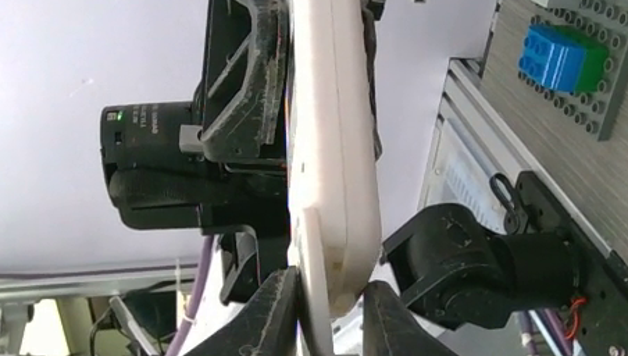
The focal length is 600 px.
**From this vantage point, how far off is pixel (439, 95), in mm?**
Depth: 742 mm.

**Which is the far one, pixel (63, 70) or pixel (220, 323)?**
Pixel (63, 70) is the farther one.

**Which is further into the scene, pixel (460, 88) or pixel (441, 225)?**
Pixel (460, 88).

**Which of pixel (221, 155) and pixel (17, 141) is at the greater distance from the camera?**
Pixel (17, 141), by depth.

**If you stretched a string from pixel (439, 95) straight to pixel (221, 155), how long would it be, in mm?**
553 mm or so.

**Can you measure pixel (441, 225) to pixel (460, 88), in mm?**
About 292 mm.

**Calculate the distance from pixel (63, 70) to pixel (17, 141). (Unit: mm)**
I get 105 mm.

